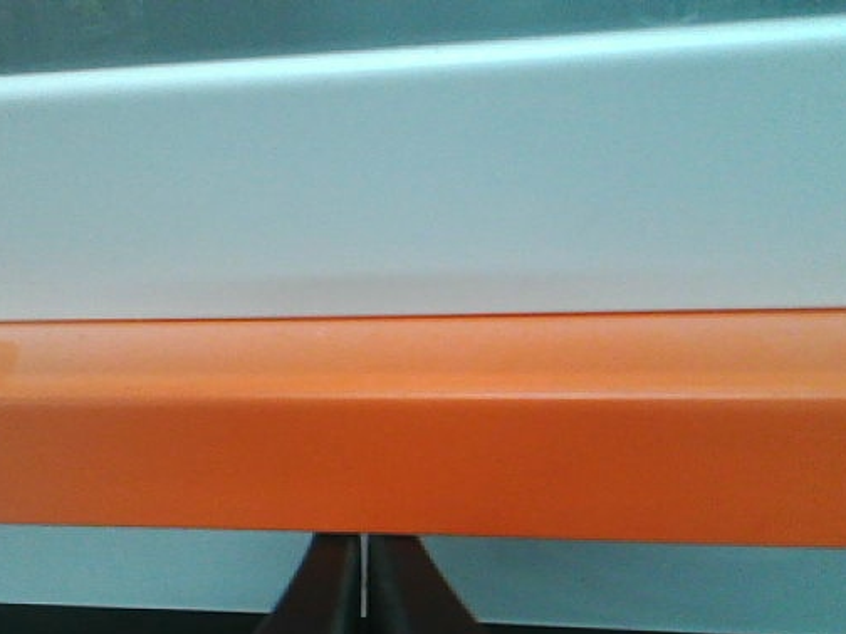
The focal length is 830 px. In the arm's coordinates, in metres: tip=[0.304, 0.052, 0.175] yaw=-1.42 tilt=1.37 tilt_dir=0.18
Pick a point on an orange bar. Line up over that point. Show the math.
Orange bar: at (358, 421)
Going straight down, the gripper lands at: (360, 579)
Error right in the image ≈ 0.002 m
Error up in the image ≈ 0.002 m
Image right, in the arm's axes = (cos(yaw), sin(yaw)) = (cos(-1.42), sin(-1.42)) = (0.150, -0.989)
Image up, in the arm's axes = (-sin(yaw), cos(yaw)) = (0.989, 0.150)
Move = error right × image right + error up × image up = 0.002 × (0.150, -0.989) + 0.002 × (0.989, 0.150) = (0.002, -0.002) m
New position = tip + move = (0.304, 0.052) + (0.002, -0.002) = (0.306, 0.050) m
Distance to move = √(0.002² + (-0.002)²) = 0.003 m
Lined up before moving (within 0.02 m)? 0.003 < 0.02, so yes
